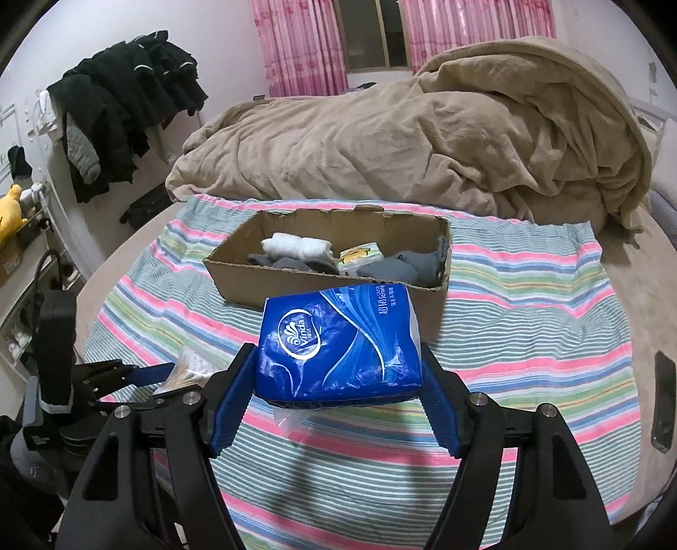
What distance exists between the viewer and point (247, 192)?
21.65 inches

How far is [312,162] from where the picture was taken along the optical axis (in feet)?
1.518

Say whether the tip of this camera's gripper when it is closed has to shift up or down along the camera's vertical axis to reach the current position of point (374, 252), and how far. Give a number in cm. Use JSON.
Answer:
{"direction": "up", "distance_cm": 6.1}

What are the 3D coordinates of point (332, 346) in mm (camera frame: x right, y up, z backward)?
(-1, -30, -109)

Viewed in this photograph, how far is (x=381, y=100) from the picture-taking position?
509mm

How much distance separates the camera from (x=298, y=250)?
0.304 m

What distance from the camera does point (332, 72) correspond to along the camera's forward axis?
6.740 feet

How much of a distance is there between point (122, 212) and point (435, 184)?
6.280ft

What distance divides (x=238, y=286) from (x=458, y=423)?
0.254m

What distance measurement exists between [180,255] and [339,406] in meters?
0.464

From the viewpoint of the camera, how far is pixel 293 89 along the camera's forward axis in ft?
7.514

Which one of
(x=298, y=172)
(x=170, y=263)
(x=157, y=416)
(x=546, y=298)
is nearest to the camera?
(x=157, y=416)

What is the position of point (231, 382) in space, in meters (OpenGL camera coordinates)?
(-0.038, -0.039, -0.086)

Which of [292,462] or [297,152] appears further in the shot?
[297,152]

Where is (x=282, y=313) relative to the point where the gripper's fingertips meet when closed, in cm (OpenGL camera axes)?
(-2.6, 1.9, 0.6)

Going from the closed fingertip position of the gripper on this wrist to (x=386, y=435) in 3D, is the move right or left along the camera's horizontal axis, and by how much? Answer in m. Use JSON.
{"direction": "right", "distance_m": 0.040}

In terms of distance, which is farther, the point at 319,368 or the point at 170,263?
the point at 170,263

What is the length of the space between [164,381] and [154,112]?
164.0 centimetres

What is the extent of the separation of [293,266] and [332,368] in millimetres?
178

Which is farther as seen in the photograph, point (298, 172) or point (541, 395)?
point (298, 172)

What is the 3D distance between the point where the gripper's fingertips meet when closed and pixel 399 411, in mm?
105

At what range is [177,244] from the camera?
43.7 centimetres

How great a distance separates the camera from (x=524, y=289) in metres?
0.270

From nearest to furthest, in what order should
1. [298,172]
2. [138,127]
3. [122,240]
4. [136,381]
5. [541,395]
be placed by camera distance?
[541,395] < [136,381] < [298,172] < [138,127] < [122,240]

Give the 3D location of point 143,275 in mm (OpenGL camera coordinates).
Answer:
(-345, 3, -377)

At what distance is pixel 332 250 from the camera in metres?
0.339

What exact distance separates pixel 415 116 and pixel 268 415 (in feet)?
1.481
